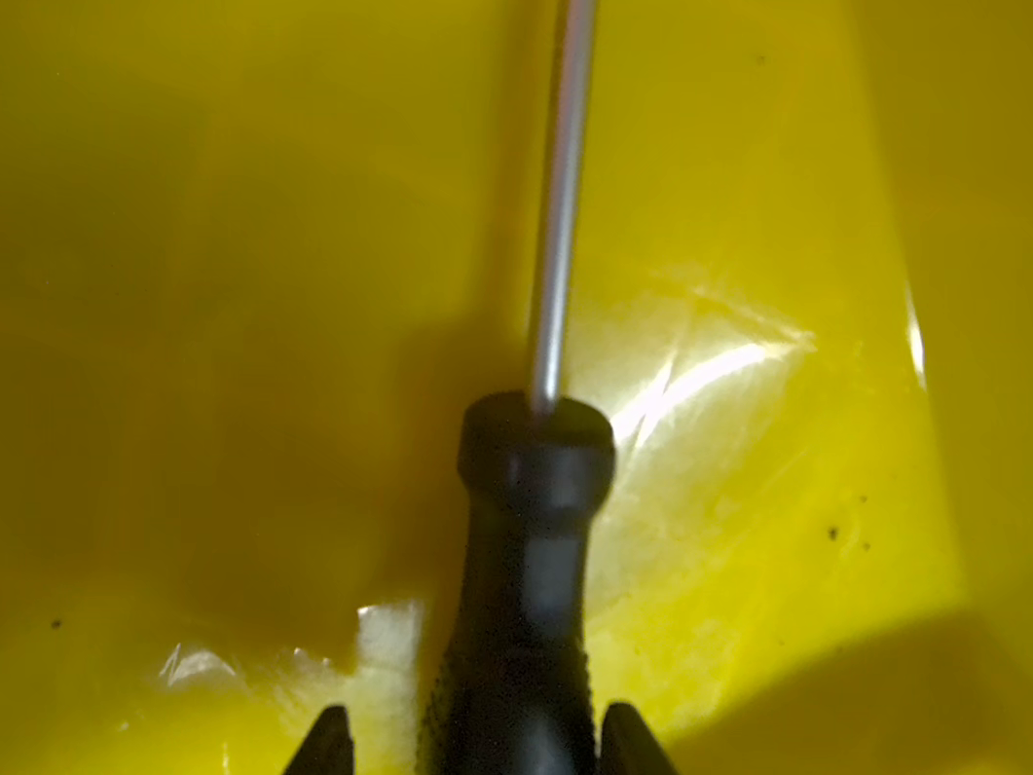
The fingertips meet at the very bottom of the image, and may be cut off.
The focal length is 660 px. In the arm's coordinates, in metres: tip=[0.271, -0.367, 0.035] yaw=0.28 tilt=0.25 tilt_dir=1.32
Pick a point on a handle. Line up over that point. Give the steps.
Handle: pixel (508, 763)
Where the gripper would land: (471, 748)
Error right in the image ≈ 0.003 m
Error up in the image ≈ 0.008 m (measured in the arm's xy plane; from this camera angle, the point appears below the landing spot)
Image right, in the arm's axes = (cos(yaw), sin(yaw)) = (cos(0.28), sin(0.28)) = (0.961, 0.276)
Image up, in the arm's axes = (-sin(yaw), cos(yaw)) = (-0.276, 0.961)
Move = error right · image right + error up · image up = 0.003 · (0.961, 0.276) + 0.008 · (-0.276, 0.961) = (0.001, 0.009) m
Target = tip + move = (0.271, -0.367) + (0.001, 0.009) = (0.272, -0.358) m
Distance to move = √(0.001² + 0.009²) = 0.009 m
Lined up before moving (within 0.02 m)? 0.009 < 0.02, so yes
